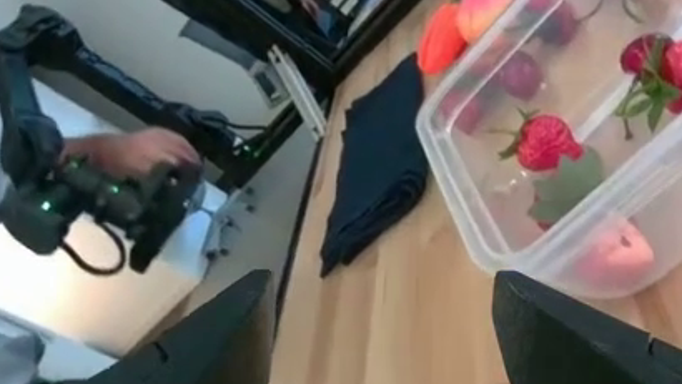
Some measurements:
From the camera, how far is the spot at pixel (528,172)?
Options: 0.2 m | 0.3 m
0.3 m
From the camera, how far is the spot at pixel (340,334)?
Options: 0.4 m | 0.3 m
0.4 m
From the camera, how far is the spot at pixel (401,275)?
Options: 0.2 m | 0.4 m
0.4 m
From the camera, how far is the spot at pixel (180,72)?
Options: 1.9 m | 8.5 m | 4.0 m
4.0 m
